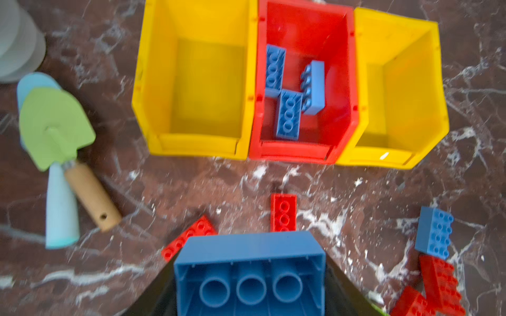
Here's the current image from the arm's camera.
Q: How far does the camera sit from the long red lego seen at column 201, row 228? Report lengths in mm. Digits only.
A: 223
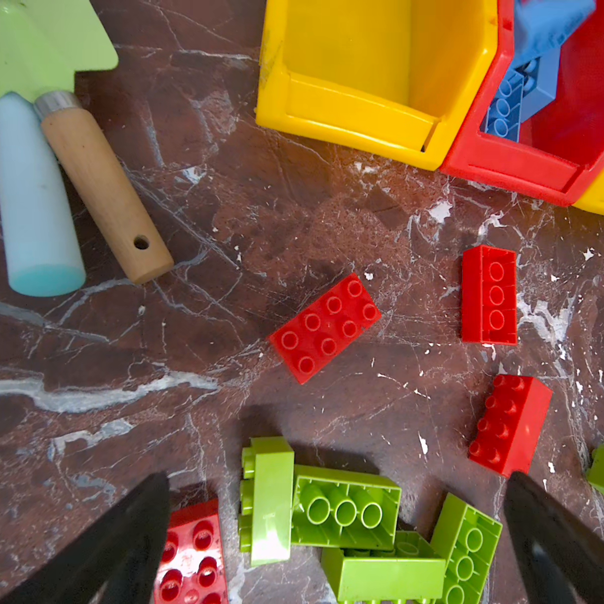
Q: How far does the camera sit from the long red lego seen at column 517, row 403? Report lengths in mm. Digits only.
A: 228
